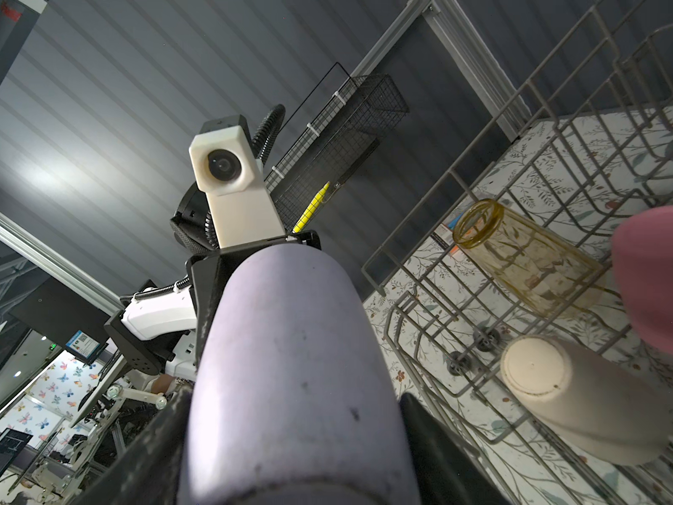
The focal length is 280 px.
the spot at (x=191, y=29)/the spot at (x=524, y=99) farther from lens	the spot at (x=524, y=99)
closer to viewer the spot at (x=480, y=127) vs the spot at (x=52, y=118)	the spot at (x=52, y=118)
deeper of the spot at (x=28, y=297) and the spot at (x=580, y=419)	the spot at (x=28, y=297)
lens-to-spot at (x=544, y=247) distance	34.5 cm
